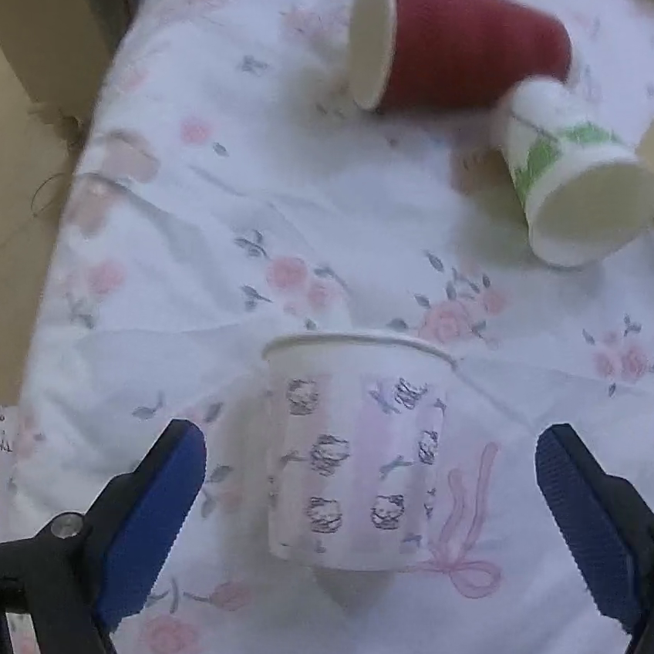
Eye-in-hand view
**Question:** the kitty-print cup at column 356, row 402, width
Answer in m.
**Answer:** 0.053

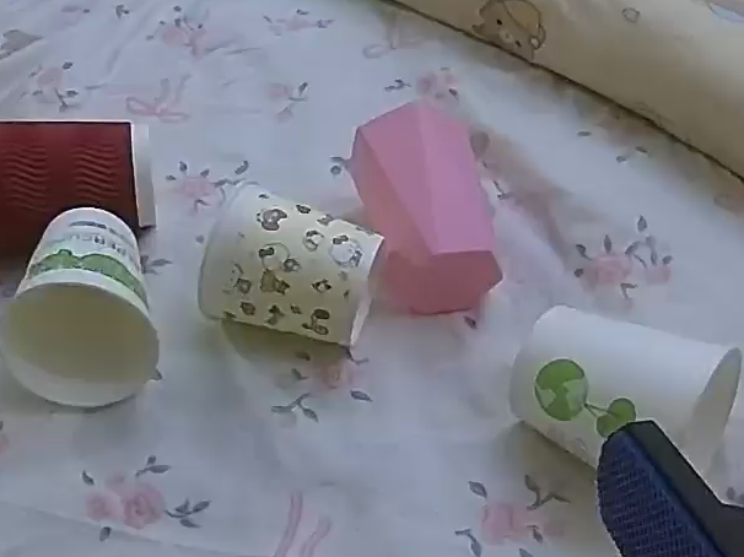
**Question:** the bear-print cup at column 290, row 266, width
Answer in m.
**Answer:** 0.073

